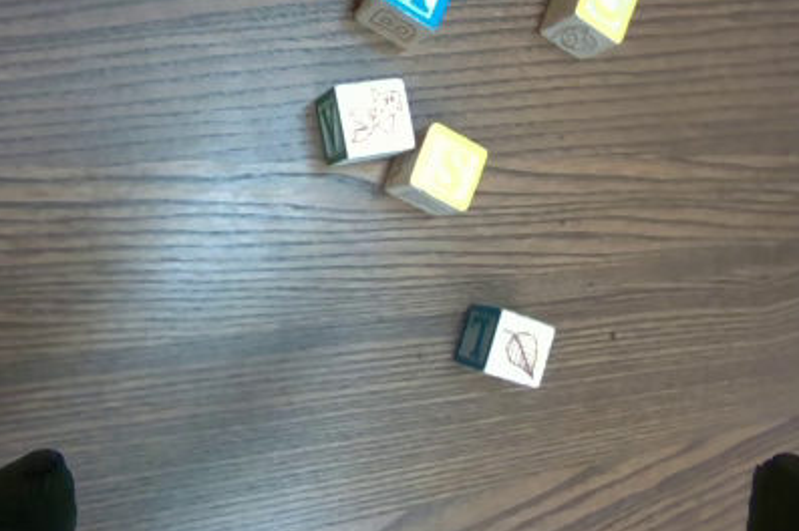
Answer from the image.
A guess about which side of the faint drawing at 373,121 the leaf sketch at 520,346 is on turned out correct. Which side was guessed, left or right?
right
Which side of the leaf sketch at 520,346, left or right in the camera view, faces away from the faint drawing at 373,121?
right
